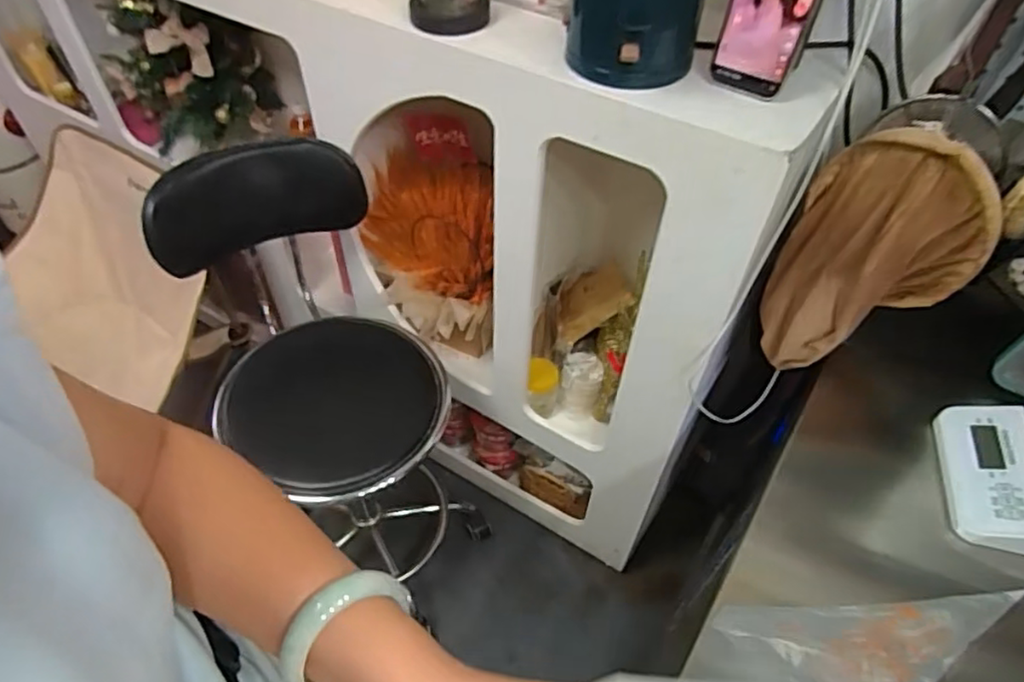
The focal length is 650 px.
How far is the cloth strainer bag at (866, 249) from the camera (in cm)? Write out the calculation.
Opposite edges: (759, 306), (998, 189)
Real size ≈ 29.1 cm
Apparent size = √((998 − 759)² + (306 − 189)²) = 266 px
Depth = focal length × real size / apparent size = 650 × 29.1 / 266 = 71.1 cm
